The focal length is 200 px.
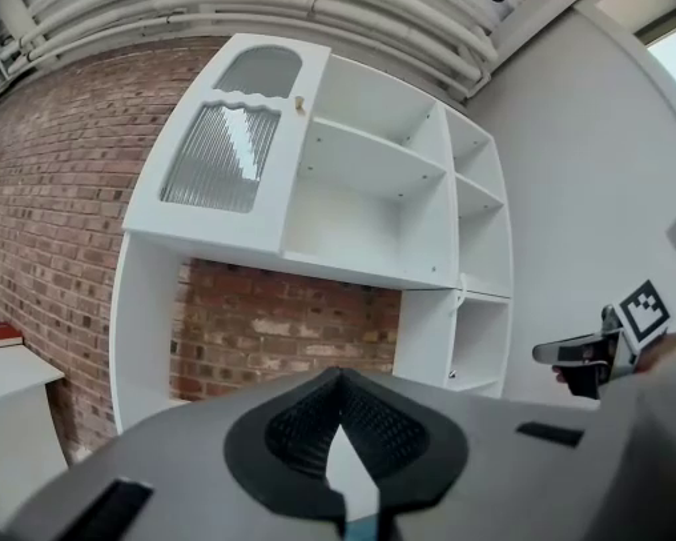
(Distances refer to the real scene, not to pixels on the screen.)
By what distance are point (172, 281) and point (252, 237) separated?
0.35m

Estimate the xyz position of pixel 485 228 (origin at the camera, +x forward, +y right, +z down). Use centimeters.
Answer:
(63.8, 54.3, -15.4)

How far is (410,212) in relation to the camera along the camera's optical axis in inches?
25.44

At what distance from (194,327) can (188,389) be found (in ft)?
0.71

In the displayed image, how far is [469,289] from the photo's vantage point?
467mm

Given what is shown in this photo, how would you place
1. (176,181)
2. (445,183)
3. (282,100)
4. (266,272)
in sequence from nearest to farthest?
(176,181) < (282,100) < (445,183) < (266,272)

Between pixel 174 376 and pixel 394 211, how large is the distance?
0.95 meters

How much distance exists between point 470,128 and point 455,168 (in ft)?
0.73

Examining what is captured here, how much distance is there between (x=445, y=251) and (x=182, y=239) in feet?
1.87

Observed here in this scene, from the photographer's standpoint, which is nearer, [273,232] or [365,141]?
[273,232]

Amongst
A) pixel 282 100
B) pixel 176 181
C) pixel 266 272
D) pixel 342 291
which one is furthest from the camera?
pixel 342 291

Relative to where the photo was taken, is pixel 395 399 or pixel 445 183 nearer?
pixel 395 399

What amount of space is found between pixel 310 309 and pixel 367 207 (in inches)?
15.80

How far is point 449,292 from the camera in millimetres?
466

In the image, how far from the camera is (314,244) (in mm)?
611

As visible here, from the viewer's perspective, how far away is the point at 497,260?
0.58m

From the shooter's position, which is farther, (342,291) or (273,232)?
(342,291)

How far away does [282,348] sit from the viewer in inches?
24.21

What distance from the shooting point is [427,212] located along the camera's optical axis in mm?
562

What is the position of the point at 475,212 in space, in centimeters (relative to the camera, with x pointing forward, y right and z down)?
(66.6, 52.7, -22.1)

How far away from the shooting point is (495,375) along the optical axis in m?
0.50

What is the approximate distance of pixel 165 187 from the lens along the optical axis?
283 millimetres

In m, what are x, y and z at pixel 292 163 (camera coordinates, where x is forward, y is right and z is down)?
(0.343, -0.086, -0.200)
